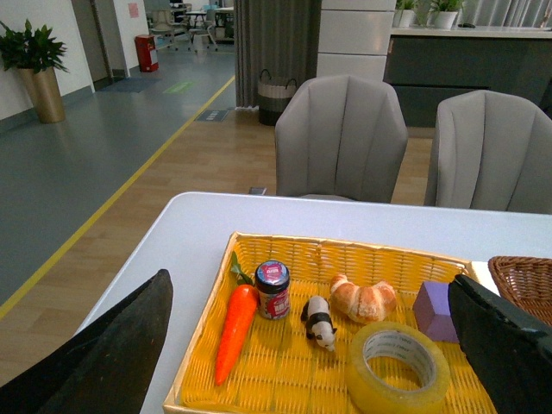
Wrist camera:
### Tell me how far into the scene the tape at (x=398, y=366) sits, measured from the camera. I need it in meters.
0.443

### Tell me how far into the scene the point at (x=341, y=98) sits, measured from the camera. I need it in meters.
1.063

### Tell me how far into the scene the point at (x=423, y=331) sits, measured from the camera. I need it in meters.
0.473

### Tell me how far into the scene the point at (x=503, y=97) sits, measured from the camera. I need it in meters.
1.016

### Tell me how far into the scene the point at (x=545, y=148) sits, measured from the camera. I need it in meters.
1.005

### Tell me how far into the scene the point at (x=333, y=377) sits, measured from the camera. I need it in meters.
0.427

